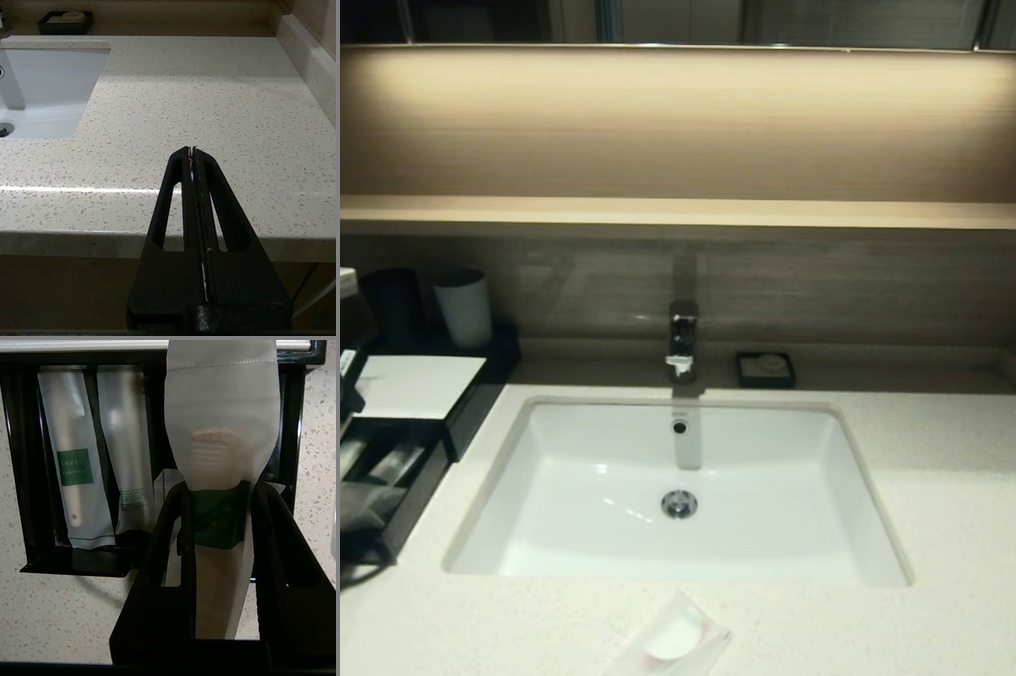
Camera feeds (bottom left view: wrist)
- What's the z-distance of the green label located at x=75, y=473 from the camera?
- approx. 25.1 centimetres
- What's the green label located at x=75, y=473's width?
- approx. 2.4 centimetres
